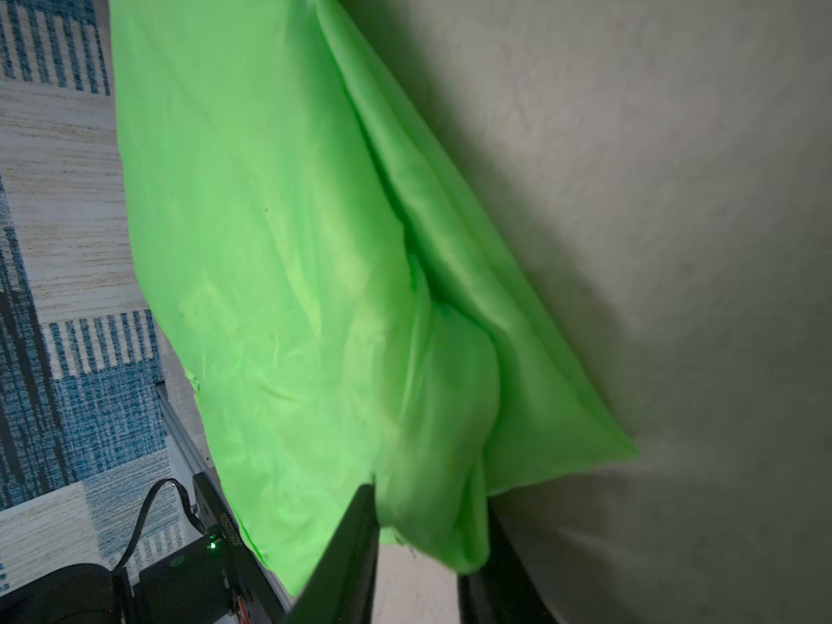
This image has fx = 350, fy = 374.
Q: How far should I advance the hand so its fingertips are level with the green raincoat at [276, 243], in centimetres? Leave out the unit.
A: 3.1
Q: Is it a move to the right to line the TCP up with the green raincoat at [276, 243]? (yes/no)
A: No
